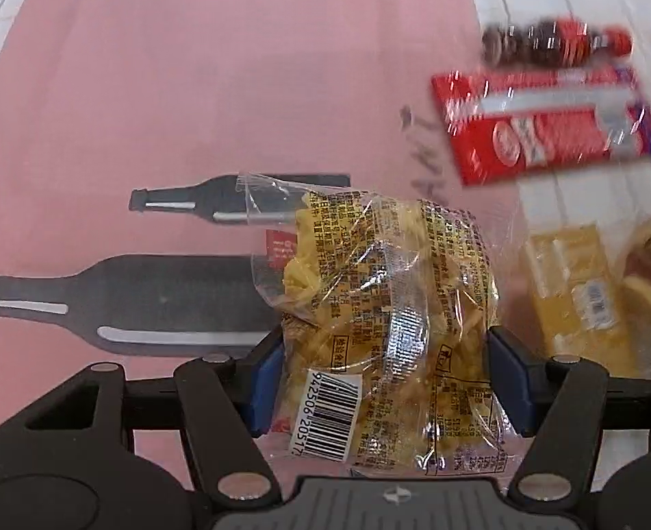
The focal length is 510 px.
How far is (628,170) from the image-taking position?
0.791 feet

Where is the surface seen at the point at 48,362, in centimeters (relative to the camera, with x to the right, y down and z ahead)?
(-11.9, 4.3, 19.2)

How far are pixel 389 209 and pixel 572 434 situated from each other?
0.093m

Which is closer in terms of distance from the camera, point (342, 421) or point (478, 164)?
point (342, 421)

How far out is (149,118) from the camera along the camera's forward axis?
0.769 ft

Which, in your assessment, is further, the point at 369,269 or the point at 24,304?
the point at 24,304

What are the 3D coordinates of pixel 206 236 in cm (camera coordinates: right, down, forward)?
(-5.2, -1.2, 21.7)

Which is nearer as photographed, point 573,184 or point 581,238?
point 581,238

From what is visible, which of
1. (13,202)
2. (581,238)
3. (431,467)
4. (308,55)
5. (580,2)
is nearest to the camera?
(431,467)

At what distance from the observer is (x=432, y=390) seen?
13.6cm

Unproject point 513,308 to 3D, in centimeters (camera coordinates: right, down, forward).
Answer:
(8.1, 2.0, 20.9)

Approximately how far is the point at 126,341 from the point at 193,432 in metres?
0.134

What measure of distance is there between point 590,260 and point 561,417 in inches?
5.16

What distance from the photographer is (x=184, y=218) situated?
0.218 metres

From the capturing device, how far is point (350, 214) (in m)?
0.149

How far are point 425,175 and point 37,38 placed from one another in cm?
24.2

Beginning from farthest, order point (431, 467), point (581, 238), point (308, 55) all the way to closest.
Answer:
point (308, 55), point (581, 238), point (431, 467)

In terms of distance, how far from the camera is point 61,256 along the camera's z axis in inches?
8.21

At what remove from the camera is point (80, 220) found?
8.47 inches

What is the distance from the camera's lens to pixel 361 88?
9.70 inches

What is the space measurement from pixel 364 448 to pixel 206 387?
0.058 m

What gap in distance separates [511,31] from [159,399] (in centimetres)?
25.2

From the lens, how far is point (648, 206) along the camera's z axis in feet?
0.769
